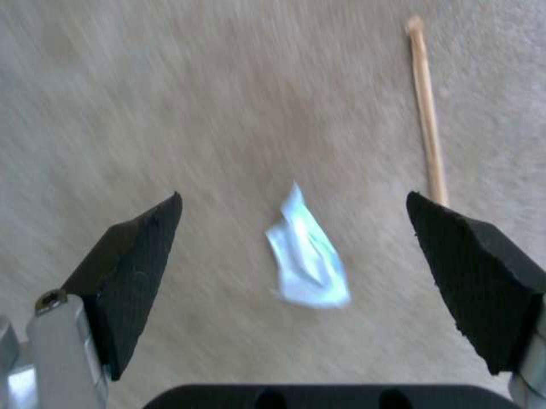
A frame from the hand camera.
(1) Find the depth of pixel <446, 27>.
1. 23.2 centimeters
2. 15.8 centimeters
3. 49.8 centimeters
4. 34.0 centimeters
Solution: 4
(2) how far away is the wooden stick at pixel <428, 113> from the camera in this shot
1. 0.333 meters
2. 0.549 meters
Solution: 1
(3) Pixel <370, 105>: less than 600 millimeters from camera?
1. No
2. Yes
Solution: 2
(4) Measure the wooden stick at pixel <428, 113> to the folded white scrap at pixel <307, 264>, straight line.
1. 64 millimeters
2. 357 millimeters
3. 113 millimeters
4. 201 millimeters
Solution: 4
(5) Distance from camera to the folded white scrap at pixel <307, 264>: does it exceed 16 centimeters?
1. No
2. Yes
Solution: 2
